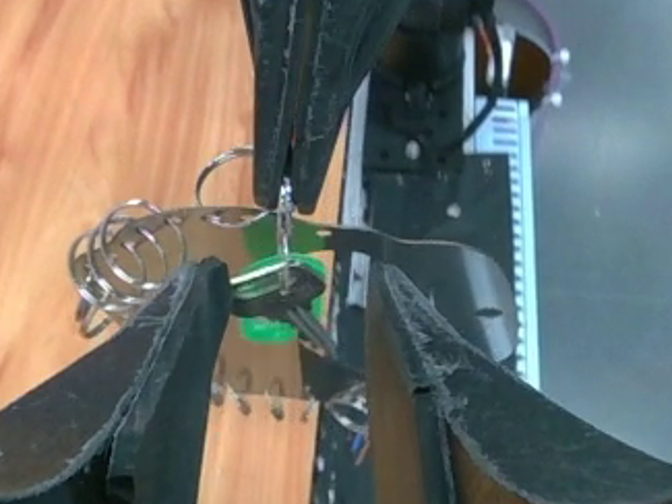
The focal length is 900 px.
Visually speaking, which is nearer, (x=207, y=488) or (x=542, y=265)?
(x=207, y=488)

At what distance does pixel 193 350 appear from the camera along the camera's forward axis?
11.4cm

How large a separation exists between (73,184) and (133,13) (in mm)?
167

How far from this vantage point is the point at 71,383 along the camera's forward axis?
3.65 inches

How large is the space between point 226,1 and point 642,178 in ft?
1.142

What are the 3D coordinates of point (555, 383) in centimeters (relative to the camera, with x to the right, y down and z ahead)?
(13.3, 7.9, 56.0)

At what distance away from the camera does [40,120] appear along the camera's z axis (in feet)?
2.131

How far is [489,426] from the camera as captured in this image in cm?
8.5

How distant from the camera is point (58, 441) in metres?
0.077

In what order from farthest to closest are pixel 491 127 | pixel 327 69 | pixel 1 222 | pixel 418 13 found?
pixel 491 127 → pixel 1 222 → pixel 418 13 → pixel 327 69

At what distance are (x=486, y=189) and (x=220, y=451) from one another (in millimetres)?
252

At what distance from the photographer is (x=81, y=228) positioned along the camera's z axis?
0.605m

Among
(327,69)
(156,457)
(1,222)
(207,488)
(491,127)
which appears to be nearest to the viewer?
(156,457)

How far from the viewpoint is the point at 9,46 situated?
2.242 ft

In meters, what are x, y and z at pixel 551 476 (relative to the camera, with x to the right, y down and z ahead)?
(0.016, 0.017, 0.070)

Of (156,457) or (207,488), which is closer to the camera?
(156,457)

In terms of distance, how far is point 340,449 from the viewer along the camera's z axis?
0.539 metres

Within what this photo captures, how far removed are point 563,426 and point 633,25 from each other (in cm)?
68.5

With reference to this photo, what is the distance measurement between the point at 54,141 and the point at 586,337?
39.2 cm

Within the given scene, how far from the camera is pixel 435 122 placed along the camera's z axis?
2.120ft

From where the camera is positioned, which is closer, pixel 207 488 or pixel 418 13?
pixel 207 488

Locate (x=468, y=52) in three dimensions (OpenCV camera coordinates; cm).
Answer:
(10.1, -15.4, 68.1)

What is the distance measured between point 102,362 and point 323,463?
17.69 inches
